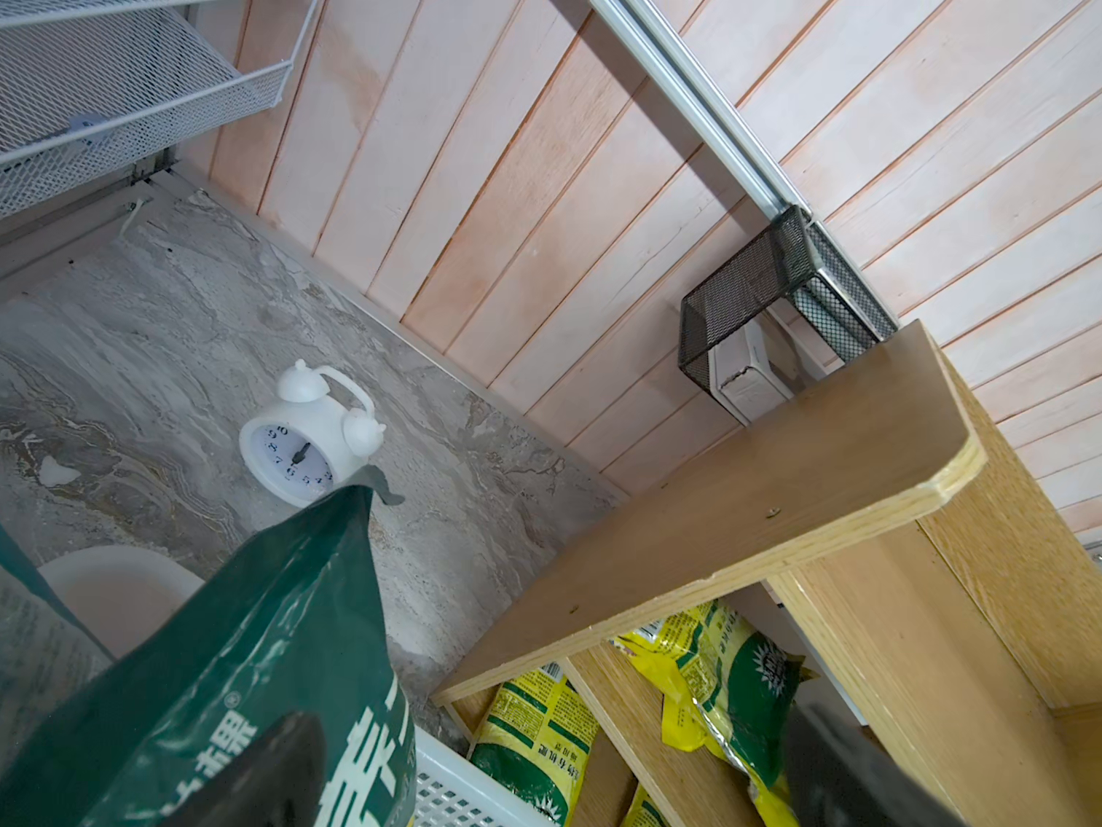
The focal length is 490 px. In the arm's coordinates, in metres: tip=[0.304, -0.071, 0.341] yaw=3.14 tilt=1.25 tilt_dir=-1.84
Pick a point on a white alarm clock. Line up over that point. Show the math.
White alarm clock: at (309, 442)
Where the gripper would land: (220, 826)
Gap right in the image ≈ -0.035 m (measured in the arm's xy plane; from this camera angle, the point appears right of the landing spot)
Gap up in the image ≈ 0.217 m
Image right, in the arm's axes = (cos(yaw), sin(yaw)) = (cos(3.14), sin(3.14)) = (-1.000, 0.002)
Image up, in the arm's axes = (-sin(yaw), cos(yaw)) = (-0.002, -1.000)
Move = gap right × image right + gap up × image up = -0.035 × (-1.000, 0.002) + 0.217 × (-0.002, -1.000) = (0.035, -0.217) m
New position = tip + move = (0.304, -0.071) + (0.035, -0.217) = (0.339, -0.288) m
Distance to move = √(0.035² + (-0.217)²) = 0.220 m
Already lined up (within 0.02 m)? 0.220 ≥ 0.02, so no
